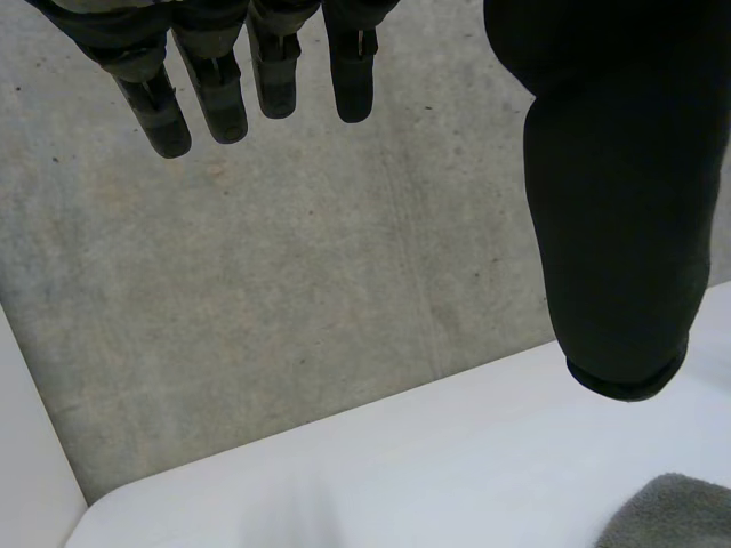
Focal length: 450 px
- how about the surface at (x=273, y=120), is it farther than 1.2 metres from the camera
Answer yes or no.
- No
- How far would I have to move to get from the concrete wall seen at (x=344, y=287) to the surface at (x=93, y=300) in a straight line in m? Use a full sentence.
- The concrete wall seen at (x=344, y=287) and the surface at (x=93, y=300) are 0.353 metres apart.
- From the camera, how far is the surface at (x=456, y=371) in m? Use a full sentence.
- The estimated depth of the surface at (x=456, y=371) from the camera is 0.749 metres.
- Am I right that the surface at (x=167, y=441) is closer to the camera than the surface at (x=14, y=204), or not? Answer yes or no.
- No
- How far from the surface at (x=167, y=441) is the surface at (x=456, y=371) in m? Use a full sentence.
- The 3D distance between the surface at (x=456, y=371) and the surface at (x=167, y=441) comes to 0.464 metres.
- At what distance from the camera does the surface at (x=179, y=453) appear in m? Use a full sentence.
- The surface at (x=179, y=453) appears at a camera distance of 0.675 metres.
